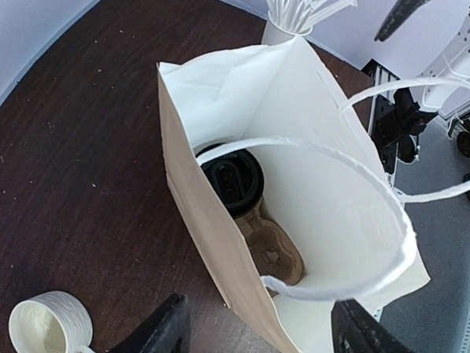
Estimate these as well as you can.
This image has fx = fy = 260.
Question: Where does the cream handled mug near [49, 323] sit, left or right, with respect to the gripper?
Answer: left

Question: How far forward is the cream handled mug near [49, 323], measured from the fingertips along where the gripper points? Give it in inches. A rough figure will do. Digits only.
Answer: 3

